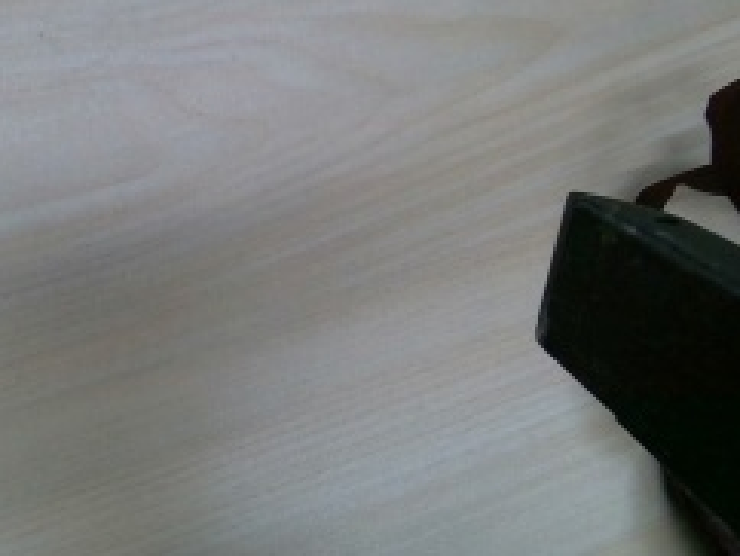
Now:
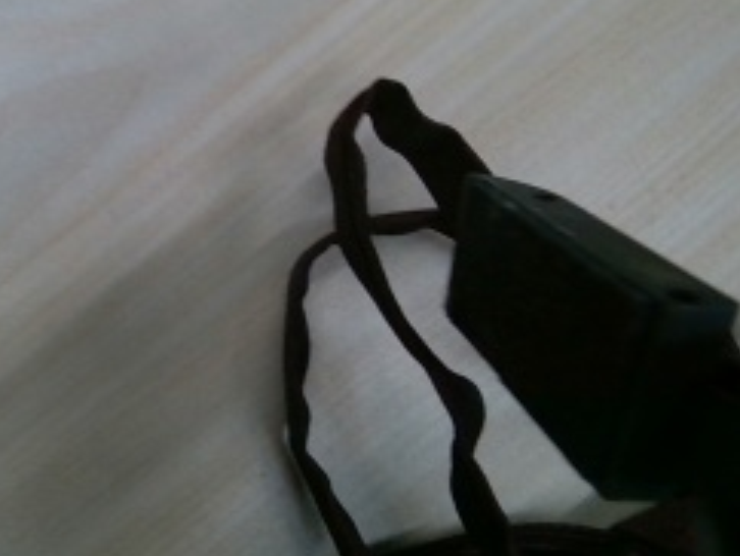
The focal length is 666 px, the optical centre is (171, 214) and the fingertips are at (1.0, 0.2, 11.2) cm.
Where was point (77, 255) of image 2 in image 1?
[489, 137]
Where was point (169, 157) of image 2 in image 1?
[566, 91]
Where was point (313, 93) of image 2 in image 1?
[673, 82]
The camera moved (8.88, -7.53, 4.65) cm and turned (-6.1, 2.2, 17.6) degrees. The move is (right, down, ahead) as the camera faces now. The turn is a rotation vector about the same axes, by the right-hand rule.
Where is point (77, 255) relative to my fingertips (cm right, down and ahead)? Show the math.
In image 1: (489, 137)
Lens distortion: small
Corrected for the turn = (489, 137) rotated by (6.1, -2.2, -17.6) degrees = (417, -23)
Shift in x = 417 - 77 = 340 px
Pixels from centre = 417 - 171 = 246 px
Depth = (focal length * move right - pixels from centre * move ahead) / shift = (666 * 8.88 - 246 * 4.65) / 340 = (5914.08 - 1143.9) / 340 = 4770.18 / 340 = 14.0 cm
Right of the camera = (x - centre x) * depth / focal length = (77 - 171) * 14.0 / 666 = -2.0 cm
Down from the camera = (y - centre y) * depth / focal length = (255 - 214) * 14.0 / 666 = 0.9 cm
Offset = (right, down, depth) - fingertips = (-2.0, 0.9, 14.0) - (1.0, 0.2, 11.2) = (-3.0, 0.7, 2.8) cm
Between the fingers? no
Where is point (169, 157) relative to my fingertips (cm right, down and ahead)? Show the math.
In image 1: (566, 91)
Lens distortion: small
Corrected for the turn = (566, 91) rotated by (6.1, -2.2, -17.6) degrees = (479, -93)
Shift in x = 479 - 169 = 310 px
Pixels from centre = 479 - 171 = 308 px
Depth = (focal length * move right - pixels from centre * move ahead) / shift = (666 * 8.88 - 308 * 4.65) / 310 = (5914.08 - 1432.2) / 310 = 4481.88 / 310 = 14.5 cm
Right of the camera = (x - centre x) * depth / focal length = (169 - 171) * 14.5 / 666 = 0.0 cm
Down from the camera = (y - centre y) * depth / focal length = (157 - 214) * 14.5 / 666 = -1.2 cm
Offset = (right, down, depth) - fingertips = (0.0, -1.2, 14.5) - (1.0, 0.2, 11.2) = (-1.0, -1.4, 3.3) cm
Between the fingers? no
